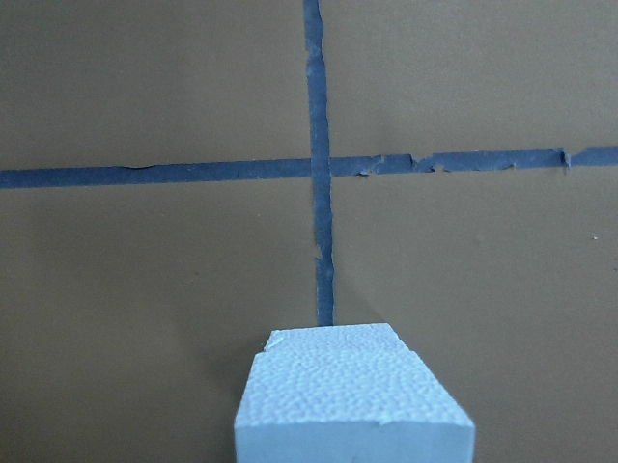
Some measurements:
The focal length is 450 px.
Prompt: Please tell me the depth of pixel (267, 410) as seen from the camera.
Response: 12.6 centimetres

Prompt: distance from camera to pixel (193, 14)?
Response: 23.7 centimetres

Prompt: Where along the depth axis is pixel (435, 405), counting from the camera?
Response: 13.0 centimetres

